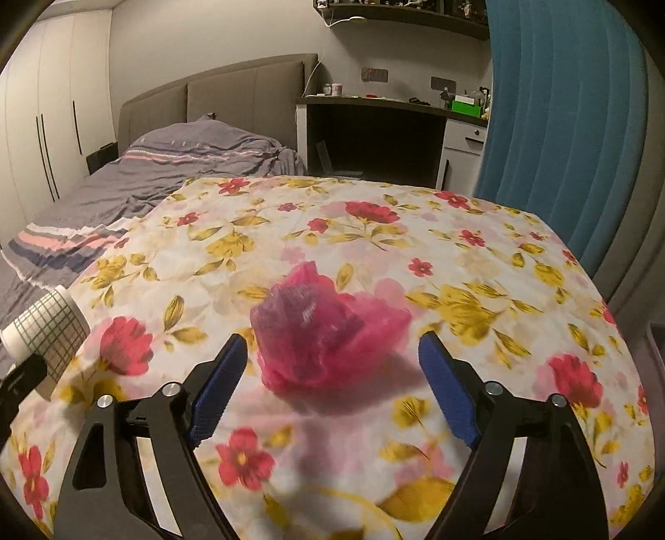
1. Which of the dark desk at (382,133) and the floral cloth at (457,257) is at the greater distance from the camera?
the dark desk
2. So how far away from us is the crumpled pink plastic bag at (319,332) in this picture?
approx. 13.0 centimetres
3. What is the distance between the camera and the surface at (154,234)?
approx. 32.6 centimetres
4. Straight-line distance, the crumpled pink plastic bag at (319,332) to the dark desk at (382,133)?
approx. 141.2 centimetres
5. Estimate how far from the lens the surface at (179,293) is.
approx. 23.4 centimetres
6. the camera and the surface at (159,151) less than 200 centimetres apart?
yes
